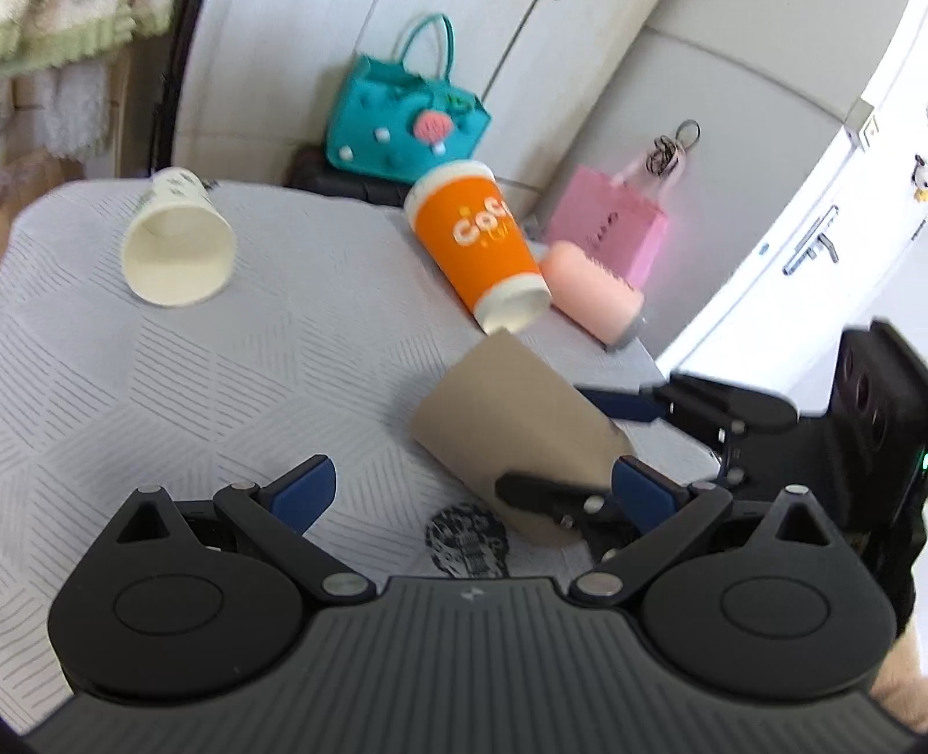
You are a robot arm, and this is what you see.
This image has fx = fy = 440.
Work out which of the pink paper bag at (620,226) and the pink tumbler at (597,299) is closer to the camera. Should be the pink tumbler.
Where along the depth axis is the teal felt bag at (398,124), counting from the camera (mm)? The depth is 722 mm.
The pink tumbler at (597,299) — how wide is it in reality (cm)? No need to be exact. Around 6 cm, I'd say.
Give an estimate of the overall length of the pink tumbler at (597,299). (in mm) I make the pink tumbler at (597,299) about 101 mm.
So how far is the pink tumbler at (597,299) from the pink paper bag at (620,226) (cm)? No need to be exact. Roughly 69 cm in a straight line.
